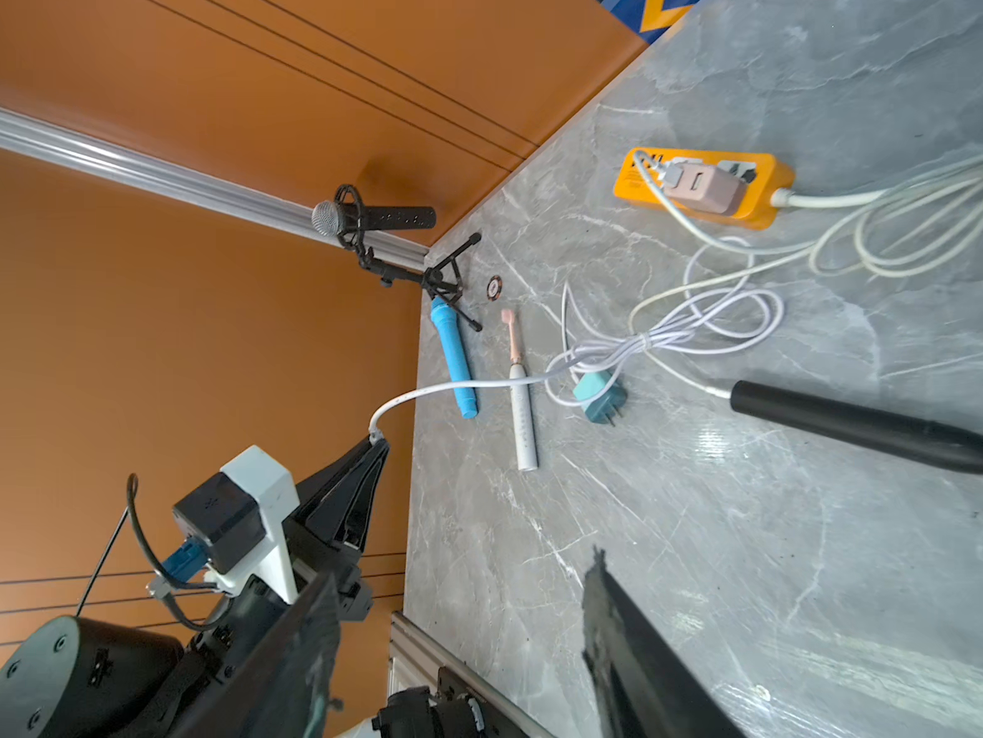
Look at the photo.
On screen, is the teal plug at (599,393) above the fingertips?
yes
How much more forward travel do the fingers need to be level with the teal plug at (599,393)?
0.321 meters
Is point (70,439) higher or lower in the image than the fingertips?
higher
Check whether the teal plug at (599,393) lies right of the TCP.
yes
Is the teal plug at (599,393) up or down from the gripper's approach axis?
down
